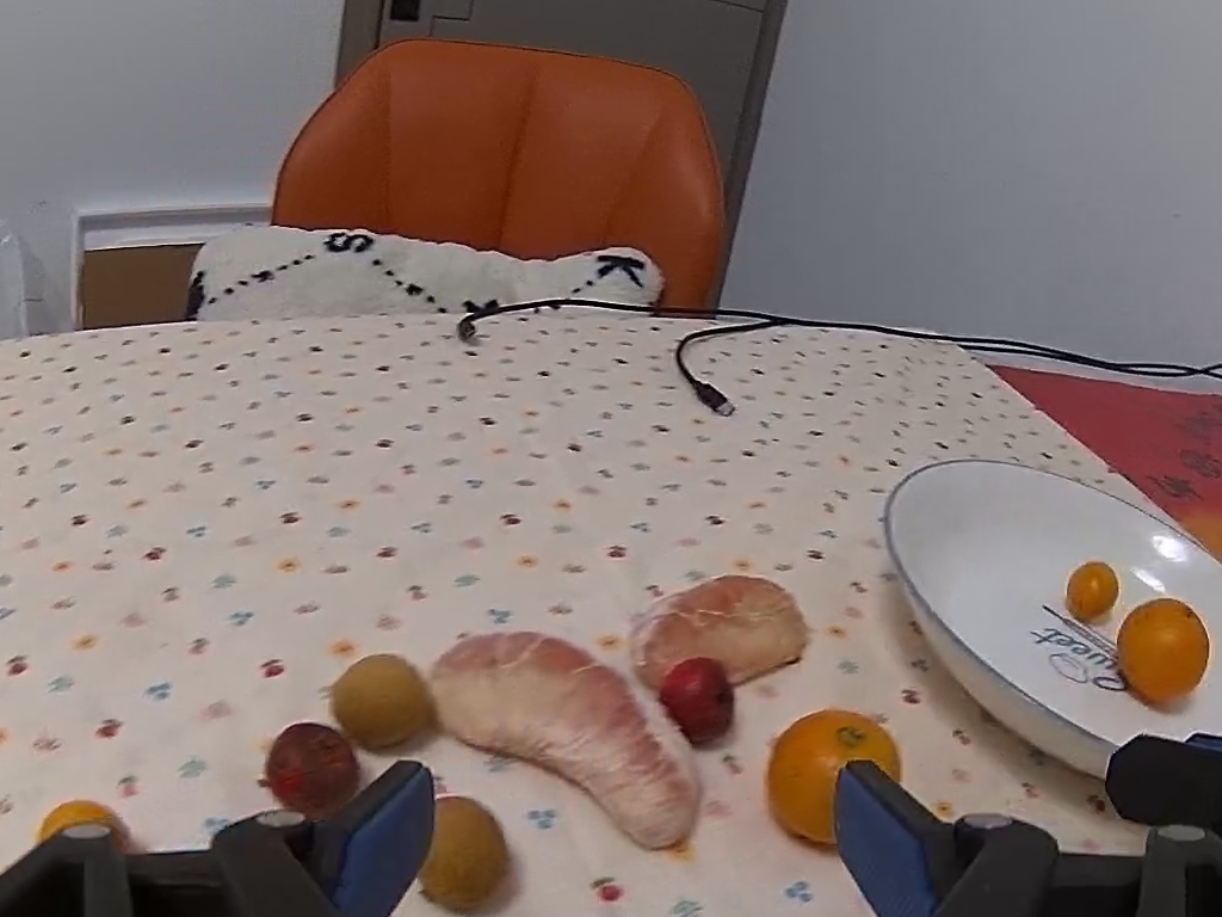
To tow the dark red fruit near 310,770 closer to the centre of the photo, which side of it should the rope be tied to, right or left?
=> right
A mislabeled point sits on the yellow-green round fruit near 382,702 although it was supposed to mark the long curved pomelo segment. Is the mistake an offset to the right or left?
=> left
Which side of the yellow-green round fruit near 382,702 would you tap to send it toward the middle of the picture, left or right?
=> left
